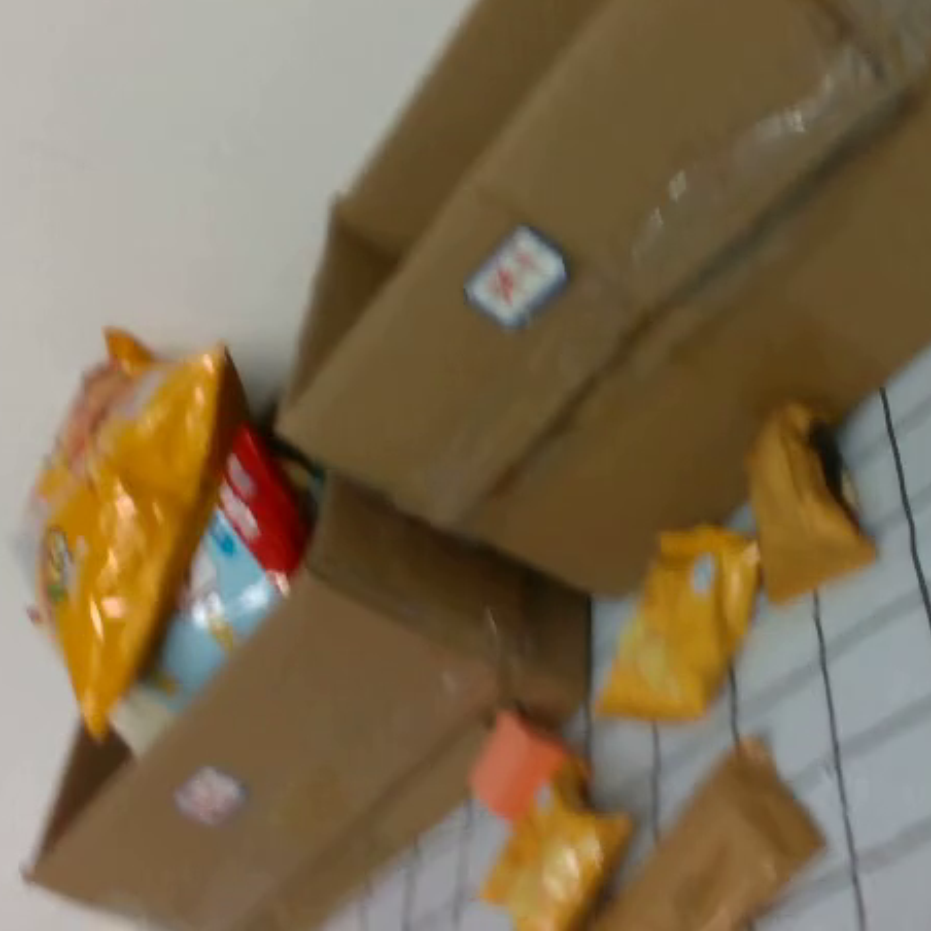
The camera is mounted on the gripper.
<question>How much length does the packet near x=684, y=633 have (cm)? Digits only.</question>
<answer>8.4</answer>
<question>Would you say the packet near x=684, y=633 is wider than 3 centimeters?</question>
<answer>Yes</answer>
